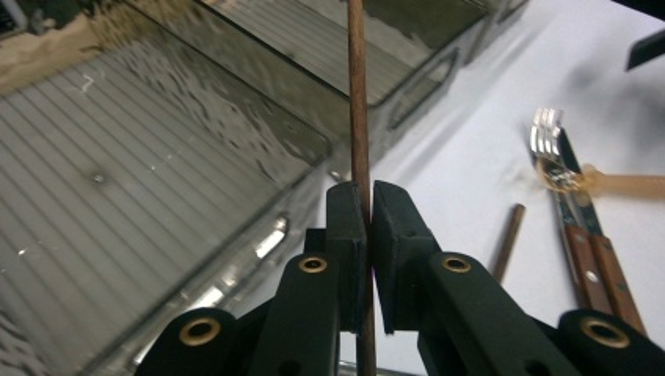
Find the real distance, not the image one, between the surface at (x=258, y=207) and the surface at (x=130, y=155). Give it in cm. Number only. 9.7
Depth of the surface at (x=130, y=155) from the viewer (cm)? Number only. 23.3
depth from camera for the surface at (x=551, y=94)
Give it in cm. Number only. 32.7
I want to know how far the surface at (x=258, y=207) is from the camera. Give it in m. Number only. 0.222
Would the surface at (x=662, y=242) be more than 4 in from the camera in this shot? yep
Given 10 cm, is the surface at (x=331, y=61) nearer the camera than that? nope
